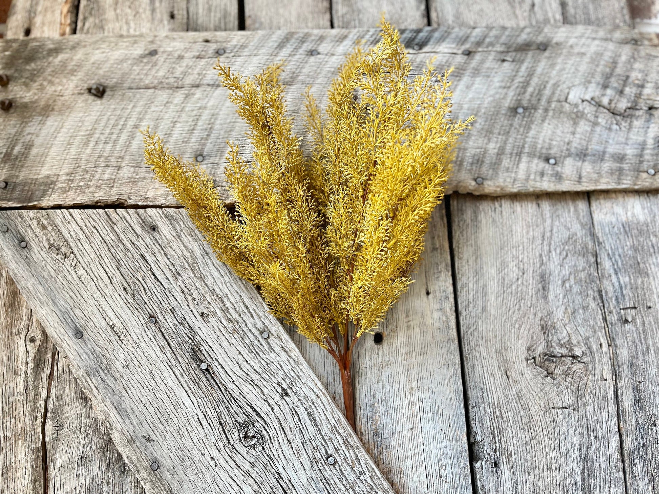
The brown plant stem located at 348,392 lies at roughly 83.9 centimeters from the camera.
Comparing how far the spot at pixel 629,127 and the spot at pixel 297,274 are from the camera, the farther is the spot at pixel 629,127.
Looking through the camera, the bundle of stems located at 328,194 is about 81.6 centimeters away.
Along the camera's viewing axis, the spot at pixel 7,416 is 86.3 centimeters out.
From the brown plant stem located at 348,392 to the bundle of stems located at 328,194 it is 22.4 centimeters.
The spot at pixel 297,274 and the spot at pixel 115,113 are 32.4 centimeters apart.
